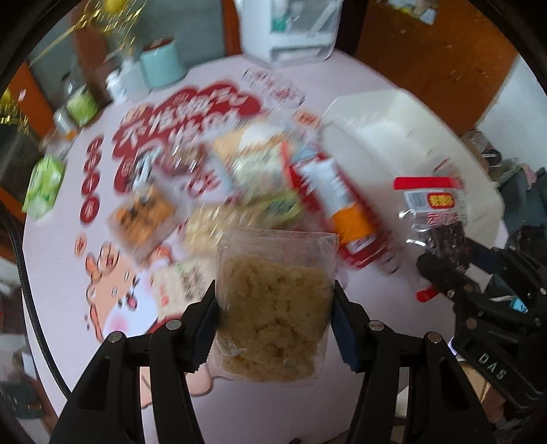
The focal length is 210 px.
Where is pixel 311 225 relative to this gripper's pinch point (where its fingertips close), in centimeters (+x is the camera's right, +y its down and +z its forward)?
(5.3, -4.2, 14.2)

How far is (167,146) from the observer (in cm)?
32.4

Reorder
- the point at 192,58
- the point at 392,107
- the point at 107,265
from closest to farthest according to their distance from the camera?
the point at 107,265 → the point at 392,107 → the point at 192,58

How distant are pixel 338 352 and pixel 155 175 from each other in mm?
333

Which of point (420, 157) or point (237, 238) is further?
point (420, 157)

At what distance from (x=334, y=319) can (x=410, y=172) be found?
355mm

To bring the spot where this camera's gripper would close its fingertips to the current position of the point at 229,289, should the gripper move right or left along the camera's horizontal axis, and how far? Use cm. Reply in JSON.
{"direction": "left", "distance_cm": 2.0}

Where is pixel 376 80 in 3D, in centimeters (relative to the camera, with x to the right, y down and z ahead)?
(33.1, -47.7, 47.1)

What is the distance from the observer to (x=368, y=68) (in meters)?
0.507

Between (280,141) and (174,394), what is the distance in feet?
0.984

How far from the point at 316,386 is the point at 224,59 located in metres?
0.799

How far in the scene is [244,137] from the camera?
29.8 cm

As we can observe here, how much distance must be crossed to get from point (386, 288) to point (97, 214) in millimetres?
465

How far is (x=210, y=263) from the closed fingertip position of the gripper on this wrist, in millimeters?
128

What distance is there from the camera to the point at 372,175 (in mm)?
246

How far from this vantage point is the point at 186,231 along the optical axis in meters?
0.231

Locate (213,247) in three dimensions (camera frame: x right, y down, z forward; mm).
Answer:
(-63, 17, 220)

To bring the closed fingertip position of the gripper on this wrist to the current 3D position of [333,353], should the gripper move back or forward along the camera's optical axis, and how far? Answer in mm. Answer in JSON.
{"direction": "forward", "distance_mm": 82}

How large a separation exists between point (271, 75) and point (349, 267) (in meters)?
0.487

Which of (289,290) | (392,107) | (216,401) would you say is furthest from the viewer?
(392,107)

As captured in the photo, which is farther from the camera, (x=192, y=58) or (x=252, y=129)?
(x=192, y=58)

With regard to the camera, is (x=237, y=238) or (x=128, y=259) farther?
(x=128, y=259)

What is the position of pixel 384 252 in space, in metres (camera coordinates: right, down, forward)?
(0.156, 0.029, 0.262)

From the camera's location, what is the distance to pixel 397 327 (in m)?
0.222

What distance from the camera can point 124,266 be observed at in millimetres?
241

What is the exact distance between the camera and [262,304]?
3.75 inches

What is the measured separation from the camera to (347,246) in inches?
10.40
